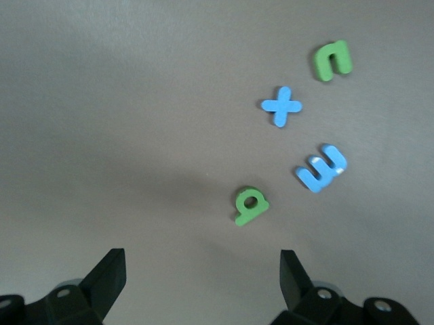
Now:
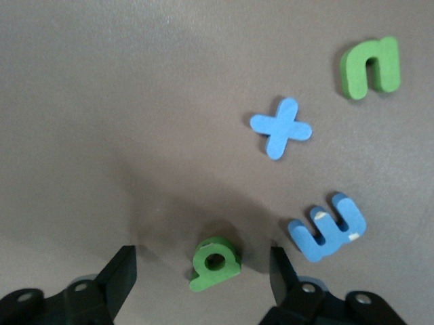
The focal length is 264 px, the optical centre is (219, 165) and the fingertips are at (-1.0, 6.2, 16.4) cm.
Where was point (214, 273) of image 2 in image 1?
[251, 211]
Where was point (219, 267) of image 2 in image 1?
[254, 205]
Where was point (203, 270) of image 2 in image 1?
[243, 209]
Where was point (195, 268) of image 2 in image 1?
[238, 209]
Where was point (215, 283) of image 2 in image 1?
[252, 217]
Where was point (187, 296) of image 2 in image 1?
[234, 230]
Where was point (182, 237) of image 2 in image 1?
[225, 190]
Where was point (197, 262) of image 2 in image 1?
[239, 204]
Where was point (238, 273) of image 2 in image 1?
[267, 208]
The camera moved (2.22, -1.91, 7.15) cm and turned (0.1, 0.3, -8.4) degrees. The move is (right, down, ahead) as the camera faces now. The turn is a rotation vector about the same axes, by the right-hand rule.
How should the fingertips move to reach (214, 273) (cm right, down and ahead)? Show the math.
Same point in image 1: (251, 211)
Lens distortion: small
Corrected for the turn = (251, 211) rotated by (-0.1, -0.3, 8.4) degrees = (243, 216)
Parallax in y = 216 - 273 = -57 px
Pixels from centre = 216 - 165 = 51 px
Depth = (focal length * move down - pixels from centre * move ahead) / parallax = (264 * (-1.91) - 51 * 7.15) / (-57) = (-504.24 - 364.65) / (-57) = -868.89 / (-57) = 15.2 cm
Right of the camera = (x - centre x) * depth / focal length = (214 - 219) * 15.2 / 264 = -0.3 cm
Down from the camera = (y - centre y) * depth / focal length = (273 - 165) * 15.2 / 264 = 6.2 cm
Offset = (right, down, depth) - fingertips = (-0.3, 6.2, 15.2) - (-1.0, 6.2, 16.4) = (0.7, 0.0, -1.2) cm
Between the fingers? yes
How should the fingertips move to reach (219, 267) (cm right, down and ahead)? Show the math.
Same point in image 1: (254, 205)
Lens distortion: small
Corrected for the turn = (254, 205) rotated by (-0.1, -0.3, 8.4) degrees = (246, 210)
Parallax in y = 210 - 267 = -57 px
Pixels from centre = 210 - 165 = 45 px
Depth = (focal length * move down - pixels from centre * move ahead) / parallax = (264 * (-1.91) - 45 * 7.15) / (-57) = (-504.24 - 321.75) / (-57) = -825.99 / (-57) = 14.5 cm
Right of the camera = (x - centre x) * depth / focal length = (219 - 219) * 14.5 / 264 = 0.0 cm
Down from the camera = (y - centre y) * depth / focal length = (267 - 165) * 14.5 / 264 = 5.6 cm
Offset = (right, down, depth) - fingertips = (0.0, 5.6, 14.5) - (-1.0, 6.2, 16.4) = (1.0, -0.6, -1.9) cm
Between the fingers? yes
